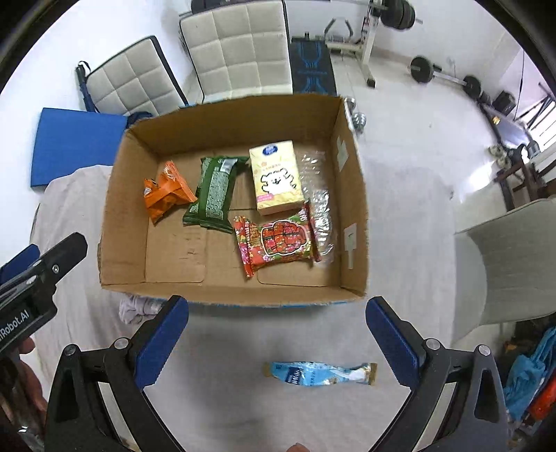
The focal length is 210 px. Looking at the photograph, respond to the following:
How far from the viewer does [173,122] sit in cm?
26.1

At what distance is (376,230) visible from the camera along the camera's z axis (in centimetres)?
30.5

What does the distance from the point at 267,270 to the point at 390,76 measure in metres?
2.011

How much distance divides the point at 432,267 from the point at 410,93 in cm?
178.1

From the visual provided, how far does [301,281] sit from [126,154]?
1.108 ft

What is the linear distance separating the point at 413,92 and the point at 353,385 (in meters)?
2.036

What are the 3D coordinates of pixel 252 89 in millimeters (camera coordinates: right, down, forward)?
(-107, -640, 754)

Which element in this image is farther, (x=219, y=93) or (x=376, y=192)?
(x=219, y=93)

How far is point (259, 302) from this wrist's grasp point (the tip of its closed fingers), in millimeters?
77

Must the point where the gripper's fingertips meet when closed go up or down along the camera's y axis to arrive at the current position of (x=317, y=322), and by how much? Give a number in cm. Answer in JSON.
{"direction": "down", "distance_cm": 8.3}

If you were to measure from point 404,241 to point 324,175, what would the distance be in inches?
6.50

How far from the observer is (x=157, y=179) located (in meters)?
0.343

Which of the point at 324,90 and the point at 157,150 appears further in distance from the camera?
the point at 324,90

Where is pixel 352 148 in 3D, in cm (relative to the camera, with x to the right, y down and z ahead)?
(8.7, -10.5, 22.2)

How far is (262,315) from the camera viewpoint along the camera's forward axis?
0.295m

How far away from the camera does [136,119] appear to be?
660mm

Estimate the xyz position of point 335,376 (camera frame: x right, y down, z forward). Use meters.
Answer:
(0.084, 0.198, 0.255)

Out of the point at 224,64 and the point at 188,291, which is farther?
the point at 224,64

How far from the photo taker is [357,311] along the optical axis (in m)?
0.288

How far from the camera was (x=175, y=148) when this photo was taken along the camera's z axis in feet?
1.085

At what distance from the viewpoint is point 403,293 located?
283 millimetres

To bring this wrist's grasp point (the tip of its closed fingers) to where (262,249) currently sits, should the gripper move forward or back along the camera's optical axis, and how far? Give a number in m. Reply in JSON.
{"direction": "forward", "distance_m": 0.148}

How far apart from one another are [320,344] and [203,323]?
0.179 meters

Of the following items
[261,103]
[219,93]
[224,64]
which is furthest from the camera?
[219,93]

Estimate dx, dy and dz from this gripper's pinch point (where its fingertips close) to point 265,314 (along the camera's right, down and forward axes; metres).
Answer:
(-0.018, 0.071, 0.166)

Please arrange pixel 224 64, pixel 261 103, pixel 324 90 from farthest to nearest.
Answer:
pixel 324 90, pixel 224 64, pixel 261 103

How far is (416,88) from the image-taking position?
1.226 metres
